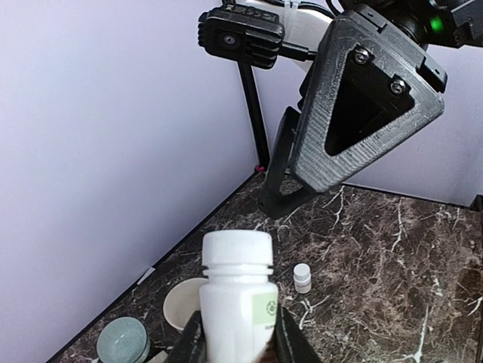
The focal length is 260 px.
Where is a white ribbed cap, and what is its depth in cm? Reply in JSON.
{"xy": [237, 246], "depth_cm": 8.2}
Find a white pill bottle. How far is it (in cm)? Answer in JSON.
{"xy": [238, 296], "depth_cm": 7.5}
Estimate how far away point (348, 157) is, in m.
0.09
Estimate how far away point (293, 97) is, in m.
0.75
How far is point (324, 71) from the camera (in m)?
0.10
